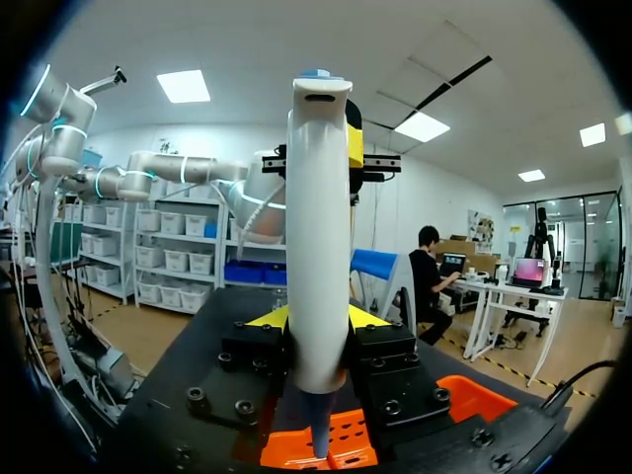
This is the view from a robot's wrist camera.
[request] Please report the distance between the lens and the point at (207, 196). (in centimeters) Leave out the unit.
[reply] 208.0
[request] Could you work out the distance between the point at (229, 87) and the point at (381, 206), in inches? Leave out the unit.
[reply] 105.7
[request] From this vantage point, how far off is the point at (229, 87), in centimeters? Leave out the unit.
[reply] 177.1
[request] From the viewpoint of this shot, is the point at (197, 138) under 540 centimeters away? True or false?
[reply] true
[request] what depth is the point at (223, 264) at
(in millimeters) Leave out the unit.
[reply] 2034
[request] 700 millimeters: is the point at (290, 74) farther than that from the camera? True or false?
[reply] true
